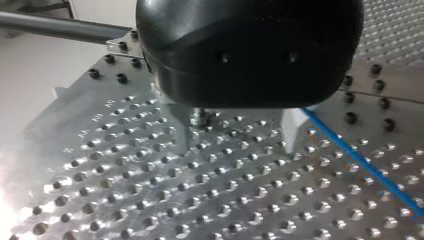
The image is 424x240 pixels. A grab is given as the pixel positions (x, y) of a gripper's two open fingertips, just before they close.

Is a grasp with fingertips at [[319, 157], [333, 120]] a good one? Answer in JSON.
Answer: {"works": true}

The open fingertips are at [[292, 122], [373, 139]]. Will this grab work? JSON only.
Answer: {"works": false, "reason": "slips"}

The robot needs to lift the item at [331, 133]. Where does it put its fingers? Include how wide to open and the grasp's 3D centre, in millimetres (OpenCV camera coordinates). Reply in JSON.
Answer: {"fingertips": [[290, 130], [374, 149]], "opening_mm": 63, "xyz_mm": [91, 10, 237]}

